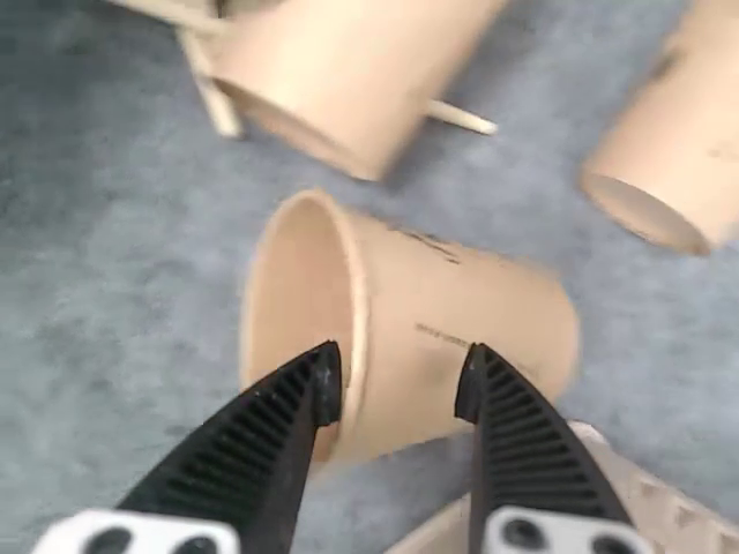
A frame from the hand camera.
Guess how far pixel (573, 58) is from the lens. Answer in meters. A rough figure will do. 0.21 m
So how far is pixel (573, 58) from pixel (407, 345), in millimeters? 143 mm
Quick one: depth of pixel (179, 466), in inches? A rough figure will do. 3 in
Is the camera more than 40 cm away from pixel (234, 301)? No
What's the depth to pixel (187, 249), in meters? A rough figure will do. 0.18 m
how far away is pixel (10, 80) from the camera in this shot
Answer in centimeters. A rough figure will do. 16 cm
